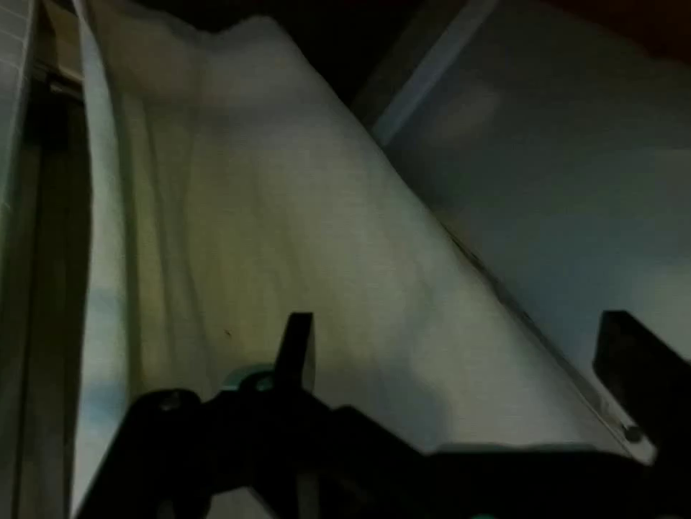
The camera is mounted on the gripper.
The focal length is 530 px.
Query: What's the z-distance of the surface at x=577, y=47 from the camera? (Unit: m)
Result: 1.096
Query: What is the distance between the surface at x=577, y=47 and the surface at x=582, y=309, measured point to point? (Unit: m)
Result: 0.578
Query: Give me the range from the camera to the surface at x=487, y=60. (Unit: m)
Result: 1.317
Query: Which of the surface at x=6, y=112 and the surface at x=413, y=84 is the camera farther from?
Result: surface at x=413, y=84
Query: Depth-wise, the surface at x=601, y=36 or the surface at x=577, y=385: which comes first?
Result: surface at x=577, y=385
